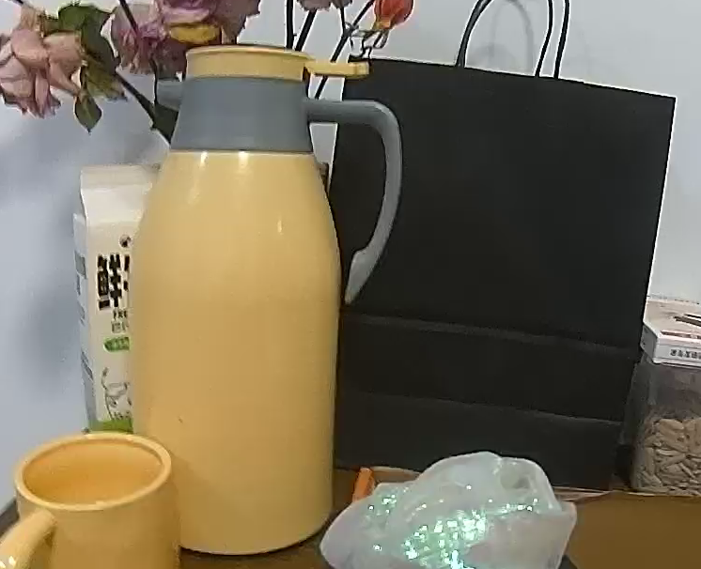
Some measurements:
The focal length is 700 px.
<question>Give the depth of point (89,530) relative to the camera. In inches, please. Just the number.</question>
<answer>13.2</answer>
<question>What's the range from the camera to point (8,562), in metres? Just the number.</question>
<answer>0.301</answer>
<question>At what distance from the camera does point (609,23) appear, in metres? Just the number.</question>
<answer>0.583</answer>
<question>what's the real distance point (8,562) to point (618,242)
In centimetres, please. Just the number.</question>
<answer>45.9</answer>
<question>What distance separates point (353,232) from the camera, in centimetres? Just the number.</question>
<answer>54.3</answer>
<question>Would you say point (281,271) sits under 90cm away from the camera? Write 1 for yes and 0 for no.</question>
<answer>1</answer>
